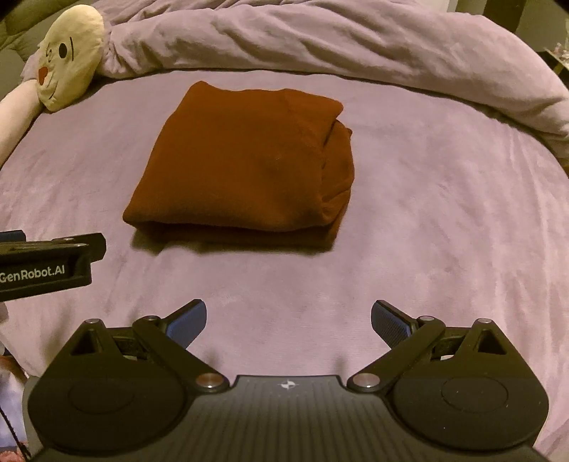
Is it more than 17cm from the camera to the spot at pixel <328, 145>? Yes
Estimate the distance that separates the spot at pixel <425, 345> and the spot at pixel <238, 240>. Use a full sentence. distance from the spot at pixel <425, 345> to the spot at pixel <238, 240> is roughly 19.7cm
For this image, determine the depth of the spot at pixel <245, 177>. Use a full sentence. In this image, the depth of the spot at pixel <245, 177> is roughly 22.4cm.
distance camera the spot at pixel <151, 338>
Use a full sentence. In this image, the depth of the spot at pixel <151, 338> is roughly 7.2cm.
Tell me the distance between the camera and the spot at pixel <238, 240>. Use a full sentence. The camera is separated from the spot at pixel <238, 240> by 24.2cm.
